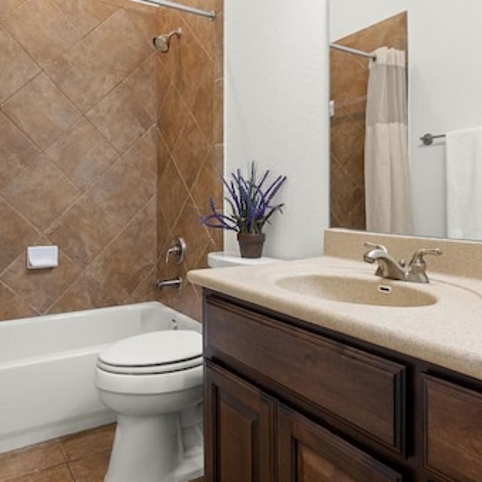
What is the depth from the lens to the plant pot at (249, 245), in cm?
175.6
